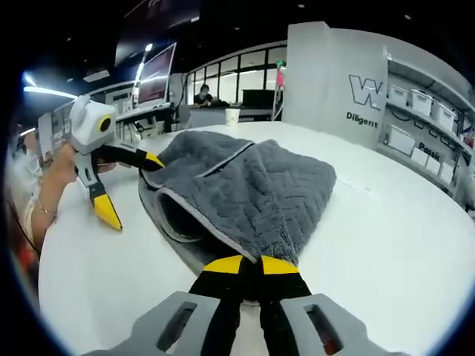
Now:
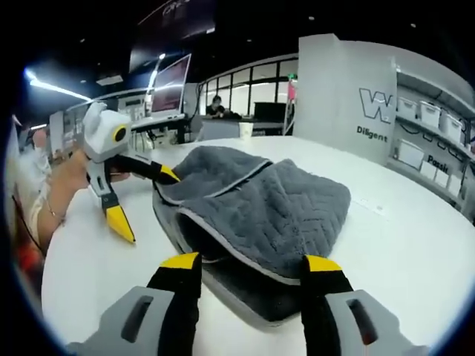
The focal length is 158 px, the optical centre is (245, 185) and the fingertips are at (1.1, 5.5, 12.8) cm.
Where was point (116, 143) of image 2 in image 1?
[101, 133]
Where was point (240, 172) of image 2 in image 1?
[223, 154]
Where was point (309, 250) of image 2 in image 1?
[289, 227]
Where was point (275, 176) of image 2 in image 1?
[258, 156]
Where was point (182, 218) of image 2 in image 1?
[164, 198]
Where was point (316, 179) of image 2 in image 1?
[300, 158]
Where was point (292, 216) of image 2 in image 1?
[271, 193]
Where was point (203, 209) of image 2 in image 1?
[185, 190]
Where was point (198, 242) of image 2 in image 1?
[181, 223]
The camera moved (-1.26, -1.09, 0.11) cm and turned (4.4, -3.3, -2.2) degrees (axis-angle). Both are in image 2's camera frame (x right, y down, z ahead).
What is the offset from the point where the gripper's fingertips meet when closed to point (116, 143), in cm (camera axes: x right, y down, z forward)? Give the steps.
In image 1: (101, 133)
Lens distortion: too large to triangulate
Depth ≈ 17.2 cm
Right of the camera ≈ -19.7 cm
Down from the camera ≈ -6.3 cm
Offset = (right, down, depth) − fingertips = (-19.7, -6.3, 17.2) − (1.1, 5.5, 12.8) = (-20.8, -11.8, 4.4) cm
Would the fingertips close on that exact spot? no
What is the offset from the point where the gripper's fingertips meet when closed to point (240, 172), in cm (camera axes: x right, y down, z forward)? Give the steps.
In image 1: (223, 154)
Lens distortion: small
Corrected for the turn = (223, 154) rotated by (-4.4, 3.3, 2.2) degrees = (233, 166)
Parallax in x = 233 − 240 = -7 px, too small to triangulate
Depth ≈ 29.3 cm
Right of the camera ≈ -1.1 cm
Down from the camera ≈ -2.4 cm
Offset = (right, down, depth) − fingertips = (-1.1, -2.4, 29.3) − (1.1, 5.5, 12.8) = (-2.2, -7.9, 16.5) cm
Would the fingertips close on that exact spot? no
